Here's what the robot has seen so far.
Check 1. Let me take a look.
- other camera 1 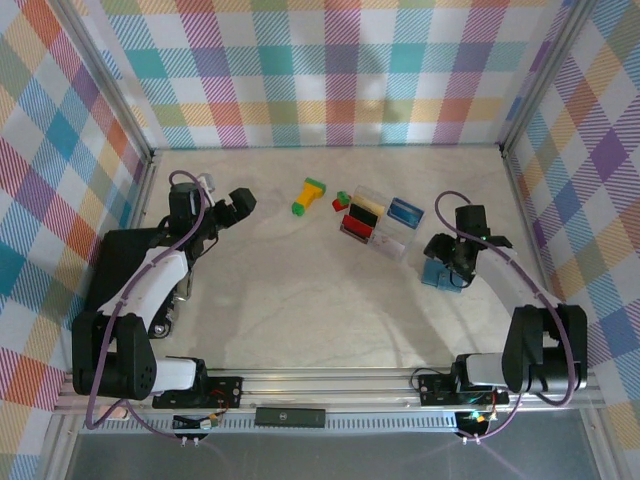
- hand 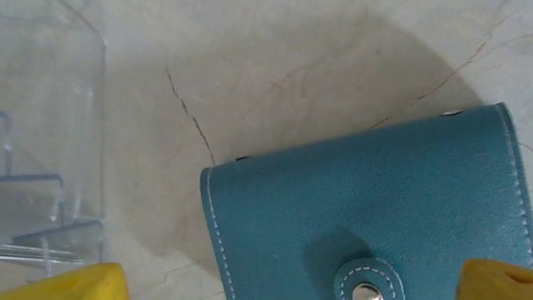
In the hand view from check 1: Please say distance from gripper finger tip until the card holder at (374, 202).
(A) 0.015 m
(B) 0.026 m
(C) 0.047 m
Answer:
C
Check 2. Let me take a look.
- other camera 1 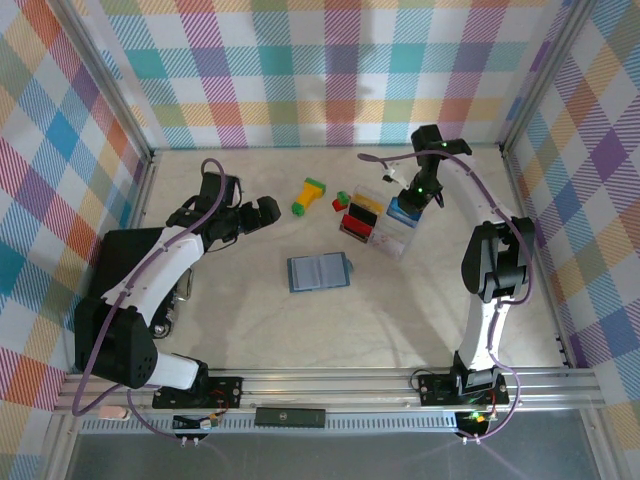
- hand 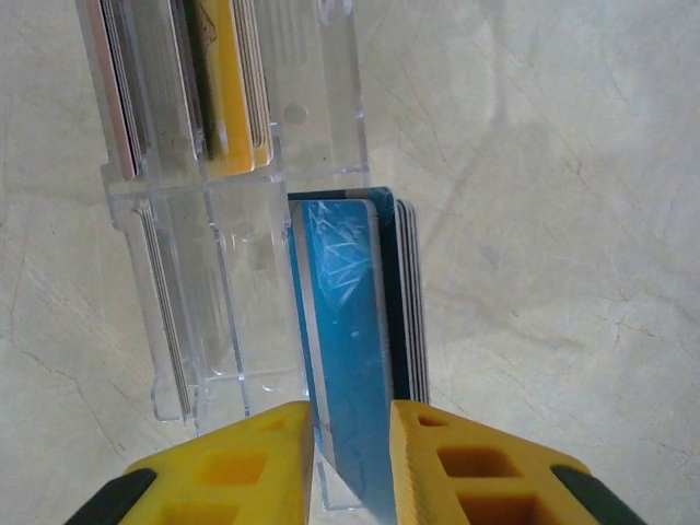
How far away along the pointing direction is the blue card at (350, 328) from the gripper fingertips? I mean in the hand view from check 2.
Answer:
0.020 m
